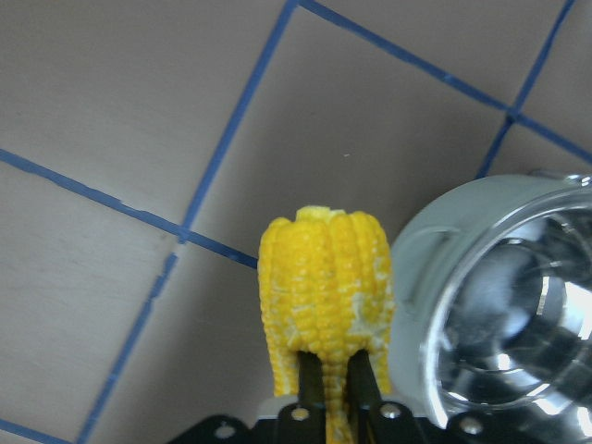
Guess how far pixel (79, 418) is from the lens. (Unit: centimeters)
42.0 cm.
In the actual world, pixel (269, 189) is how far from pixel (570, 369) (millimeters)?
321 mm.
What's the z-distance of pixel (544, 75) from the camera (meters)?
0.441 m.
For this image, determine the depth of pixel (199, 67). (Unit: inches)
15.4 in.
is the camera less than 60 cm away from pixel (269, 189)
Yes.
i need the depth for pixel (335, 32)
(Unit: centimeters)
40.4 cm.
